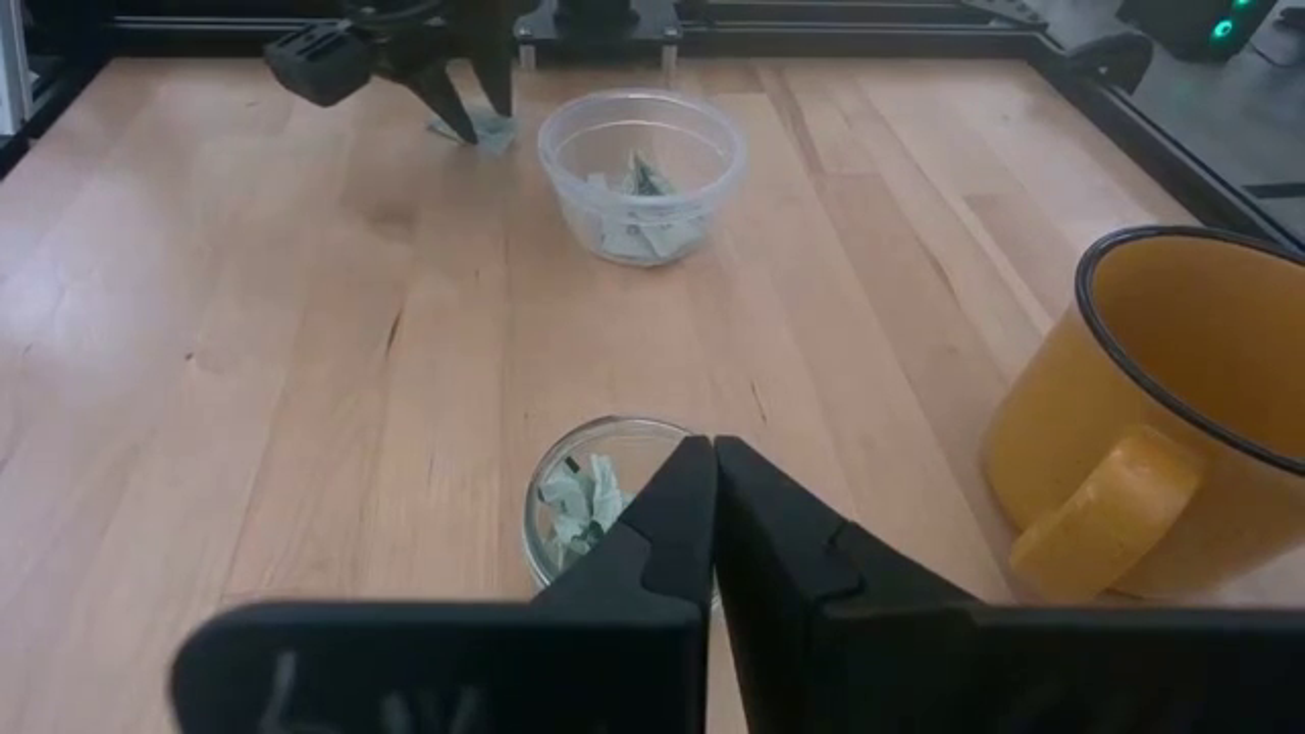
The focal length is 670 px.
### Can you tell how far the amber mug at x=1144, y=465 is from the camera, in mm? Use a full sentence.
The estimated depth of the amber mug at x=1144, y=465 from the camera is 184mm.

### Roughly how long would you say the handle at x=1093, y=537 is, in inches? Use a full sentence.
A ruler laid along the handle at x=1093, y=537 would read about 2.5in.

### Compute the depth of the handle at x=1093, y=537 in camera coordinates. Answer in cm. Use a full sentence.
The handle at x=1093, y=537 is at a depth of 18.7cm.

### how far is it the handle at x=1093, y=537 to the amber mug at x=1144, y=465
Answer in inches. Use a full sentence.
As the crow flies, the handle at x=1093, y=537 to the amber mug at x=1144, y=465 is 1.0in.

